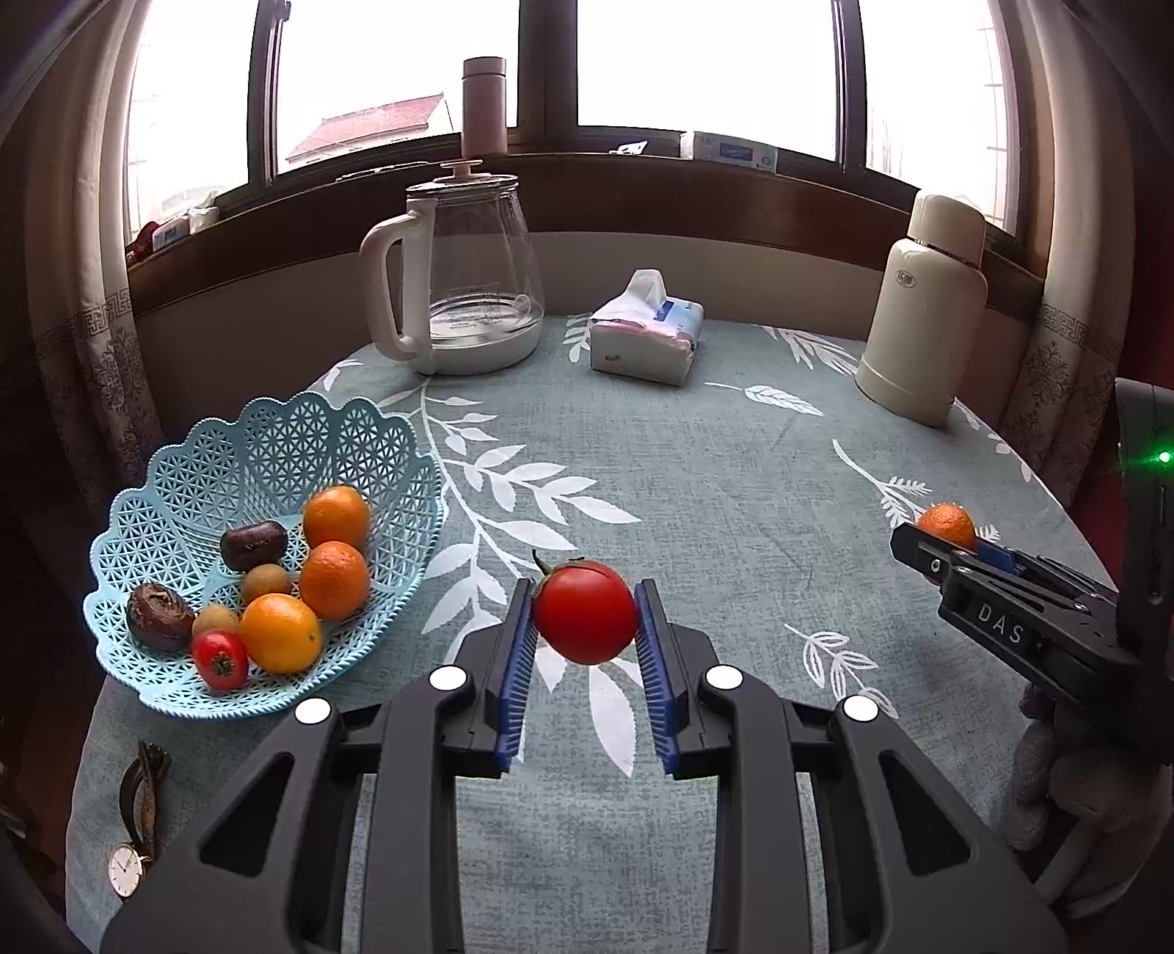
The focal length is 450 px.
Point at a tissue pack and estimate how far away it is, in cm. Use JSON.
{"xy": [646, 332], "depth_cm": 38.9}
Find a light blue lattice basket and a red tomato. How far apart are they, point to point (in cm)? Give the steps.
Light blue lattice basket: at (246, 472), depth ~ 24.0 cm
Red tomato: at (585, 607), depth ~ 10.5 cm
Gap across the image ~ 22.7 cm
Depth gap = 24.0 - 10.5 = 13.5 cm
Total distance = sqrt(gap across the image**2 + depth gap**2) = sqrt(22.7**2 + 13.5**2) = 26.4 cm
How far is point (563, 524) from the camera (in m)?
0.261
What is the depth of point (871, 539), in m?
0.250
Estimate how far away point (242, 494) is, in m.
0.236
